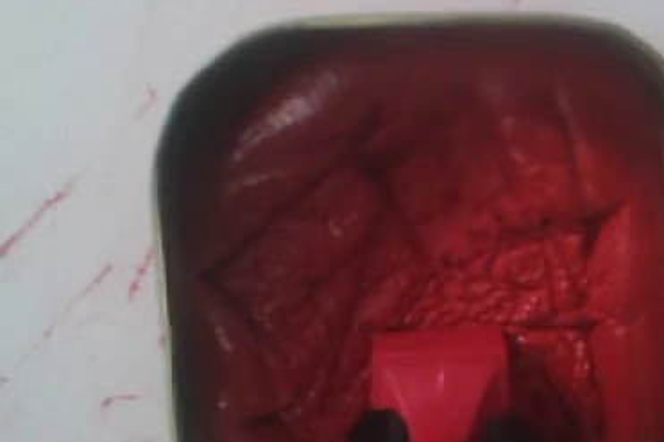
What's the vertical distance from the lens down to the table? 14.6 cm
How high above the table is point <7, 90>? 0.0 cm
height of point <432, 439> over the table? 3.5 cm
